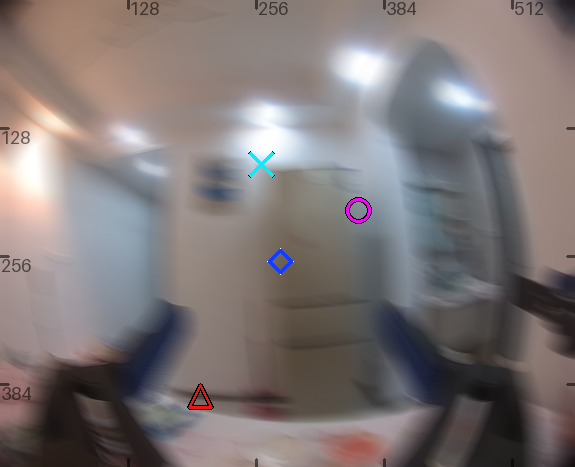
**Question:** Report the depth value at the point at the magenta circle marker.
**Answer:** 1.96 meters

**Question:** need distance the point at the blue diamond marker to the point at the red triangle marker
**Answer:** 1.48 meters

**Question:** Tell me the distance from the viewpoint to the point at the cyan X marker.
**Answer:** 1.96 meters

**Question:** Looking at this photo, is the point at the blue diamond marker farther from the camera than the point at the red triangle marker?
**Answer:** no

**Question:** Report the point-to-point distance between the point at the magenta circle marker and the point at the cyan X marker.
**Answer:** 0.93 meters

